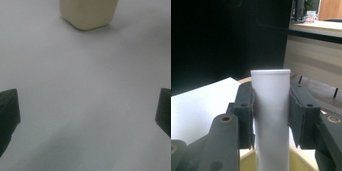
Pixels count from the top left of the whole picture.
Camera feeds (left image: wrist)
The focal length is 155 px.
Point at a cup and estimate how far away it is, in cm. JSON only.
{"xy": [88, 13], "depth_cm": 23.6}
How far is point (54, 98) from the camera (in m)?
0.170
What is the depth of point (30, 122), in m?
0.149
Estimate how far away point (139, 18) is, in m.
0.325
